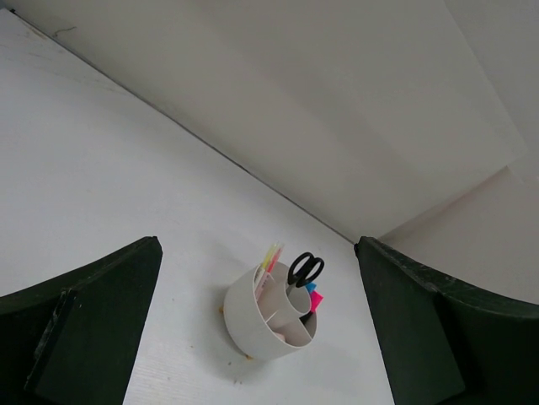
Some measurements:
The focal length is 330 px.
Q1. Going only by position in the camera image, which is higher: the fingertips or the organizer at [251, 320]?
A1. The fingertips

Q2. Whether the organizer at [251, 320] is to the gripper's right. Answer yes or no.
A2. No

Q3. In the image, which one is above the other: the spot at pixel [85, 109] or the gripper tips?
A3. The spot at pixel [85, 109]

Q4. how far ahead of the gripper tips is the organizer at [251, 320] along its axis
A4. ~93mm

